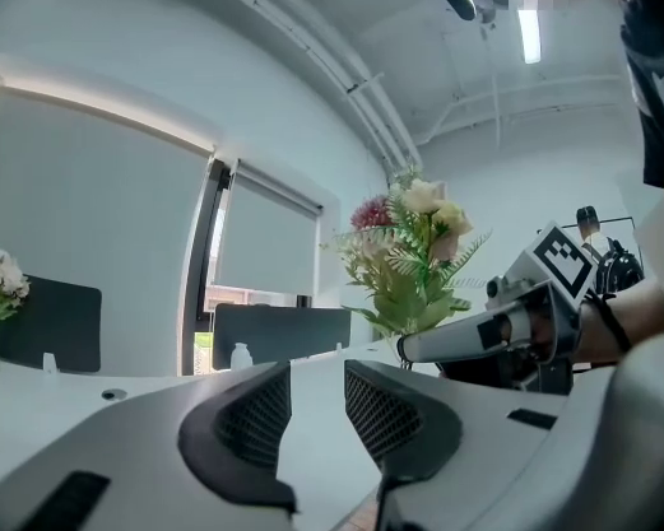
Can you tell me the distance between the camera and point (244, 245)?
899mm

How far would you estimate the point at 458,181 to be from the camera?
78.50 inches

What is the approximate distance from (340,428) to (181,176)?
1.015m

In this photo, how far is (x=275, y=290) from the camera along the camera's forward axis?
3.379 ft

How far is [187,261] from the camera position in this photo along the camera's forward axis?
71.3 centimetres

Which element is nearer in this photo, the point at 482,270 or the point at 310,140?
the point at 310,140

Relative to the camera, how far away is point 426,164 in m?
2.251

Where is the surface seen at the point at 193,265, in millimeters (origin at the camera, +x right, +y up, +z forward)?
(-616, 2, 732)

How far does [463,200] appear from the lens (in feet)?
6.342

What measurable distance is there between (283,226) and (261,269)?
12.27 inches

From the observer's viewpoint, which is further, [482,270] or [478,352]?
[482,270]

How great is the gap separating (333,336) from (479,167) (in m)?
2.474

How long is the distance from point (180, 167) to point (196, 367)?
0.896m

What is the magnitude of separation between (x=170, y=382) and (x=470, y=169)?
9.836 feet

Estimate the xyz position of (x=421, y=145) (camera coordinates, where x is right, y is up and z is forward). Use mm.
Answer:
(1255, 1652, 2329)

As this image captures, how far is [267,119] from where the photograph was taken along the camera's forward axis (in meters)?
0.873

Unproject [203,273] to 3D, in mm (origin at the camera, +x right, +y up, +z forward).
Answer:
(-592, -34, 776)

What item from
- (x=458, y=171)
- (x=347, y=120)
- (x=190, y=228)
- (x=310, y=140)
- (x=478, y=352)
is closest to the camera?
(x=478, y=352)

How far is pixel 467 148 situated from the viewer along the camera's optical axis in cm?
196.6

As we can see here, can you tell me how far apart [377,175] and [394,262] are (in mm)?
2147

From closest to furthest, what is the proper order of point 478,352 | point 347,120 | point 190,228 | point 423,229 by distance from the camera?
point 478,352 < point 423,229 < point 190,228 < point 347,120

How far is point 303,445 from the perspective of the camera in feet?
0.840
